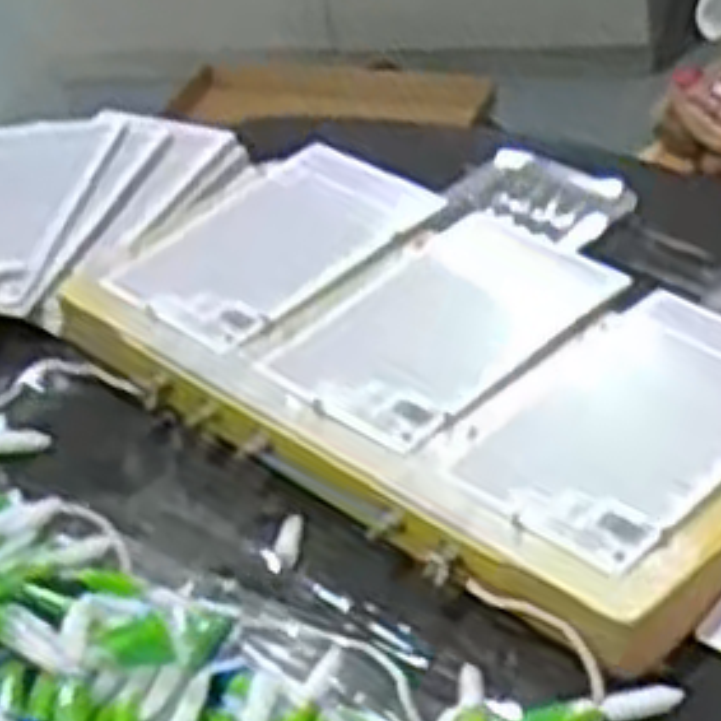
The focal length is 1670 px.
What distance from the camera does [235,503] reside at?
84.1 cm

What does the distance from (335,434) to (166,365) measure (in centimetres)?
12.0

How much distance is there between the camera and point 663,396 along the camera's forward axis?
31.30 inches

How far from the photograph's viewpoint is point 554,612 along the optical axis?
71.6 cm

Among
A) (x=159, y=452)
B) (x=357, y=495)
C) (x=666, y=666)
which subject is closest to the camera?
(x=666, y=666)

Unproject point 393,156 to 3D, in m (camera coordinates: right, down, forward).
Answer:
(0.021, -0.123, 1.031)

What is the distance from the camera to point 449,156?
1.039 m

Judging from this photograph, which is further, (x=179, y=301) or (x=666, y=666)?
(x=179, y=301)

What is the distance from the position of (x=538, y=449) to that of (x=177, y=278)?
0.259 meters

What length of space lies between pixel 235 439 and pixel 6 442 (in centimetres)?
13.9

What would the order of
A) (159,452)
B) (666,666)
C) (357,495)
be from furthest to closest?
(159,452) → (357,495) → (666,666)

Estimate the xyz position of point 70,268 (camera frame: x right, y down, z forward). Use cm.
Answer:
(-16.5, -5.1, 98.1)

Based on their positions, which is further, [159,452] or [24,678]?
[159,452]

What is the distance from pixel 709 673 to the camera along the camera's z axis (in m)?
0.694

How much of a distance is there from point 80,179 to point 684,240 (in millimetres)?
369

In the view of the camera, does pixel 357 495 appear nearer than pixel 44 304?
Yes

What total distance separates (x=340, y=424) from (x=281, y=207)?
0.200 m

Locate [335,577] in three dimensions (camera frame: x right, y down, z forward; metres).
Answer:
(-0.012, 0.101, 0.780)

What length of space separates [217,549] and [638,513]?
213mm

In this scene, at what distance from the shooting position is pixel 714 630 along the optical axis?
2.324 ft

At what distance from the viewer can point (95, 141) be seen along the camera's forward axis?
1066mm

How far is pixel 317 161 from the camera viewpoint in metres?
1.003

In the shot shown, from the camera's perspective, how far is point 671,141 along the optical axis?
4.509ft
